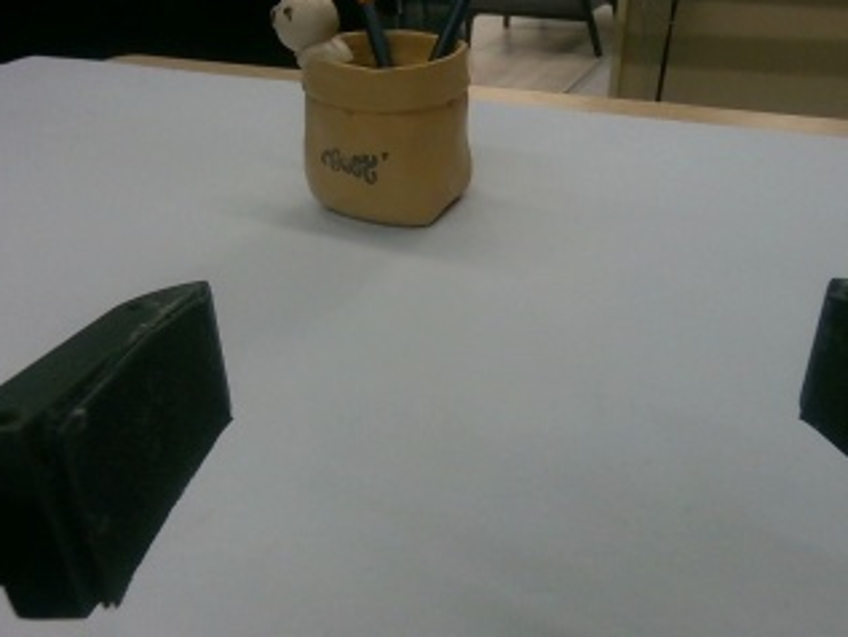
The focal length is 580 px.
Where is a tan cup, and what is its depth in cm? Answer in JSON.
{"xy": [389, 167], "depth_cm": 27.0}
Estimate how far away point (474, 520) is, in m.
0.16
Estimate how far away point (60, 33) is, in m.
1.16
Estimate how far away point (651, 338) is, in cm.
21.4
